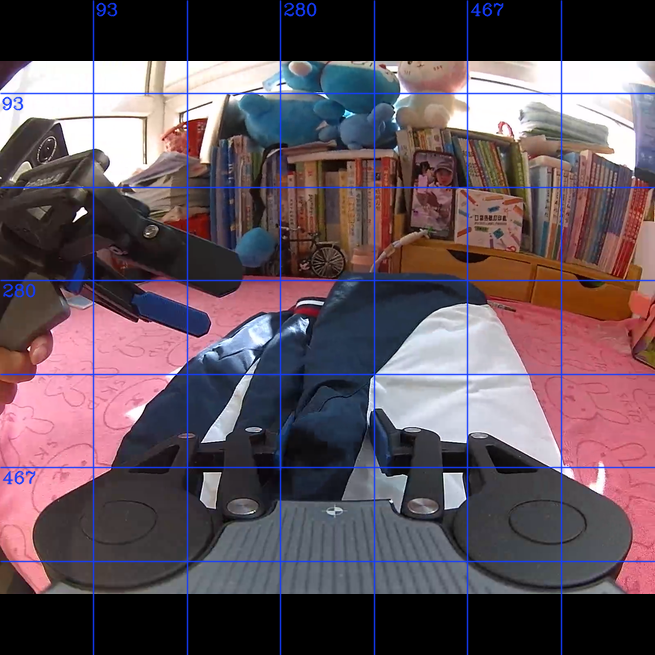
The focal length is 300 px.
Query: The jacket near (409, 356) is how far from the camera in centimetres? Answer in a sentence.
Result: By my estimate, the jacket near (409, 356) is 20.8cm from the camera.
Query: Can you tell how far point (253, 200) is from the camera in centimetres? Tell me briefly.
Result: From the lens, point (253, 200) is about 53.4cm away.
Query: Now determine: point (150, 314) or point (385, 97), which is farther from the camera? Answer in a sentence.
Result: Between point (385, 97) and point (150, 314), the one that lies farther from the camera is point (385, 97).
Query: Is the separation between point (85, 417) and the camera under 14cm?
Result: No.
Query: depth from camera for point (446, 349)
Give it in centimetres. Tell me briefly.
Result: The camera is separated from point (446, 349) by 21.3cm.
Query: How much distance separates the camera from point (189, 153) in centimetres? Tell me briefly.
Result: The camera is separated from point (189, 153) by 52.1cm.
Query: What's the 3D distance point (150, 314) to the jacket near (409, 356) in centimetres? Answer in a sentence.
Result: The distance separating point (150, 314) and the jacket near (409, 356) is roughly 17.8cm.
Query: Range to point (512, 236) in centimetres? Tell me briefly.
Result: In camera coordinates, point (512, 236) has a depth of 42.7cm.
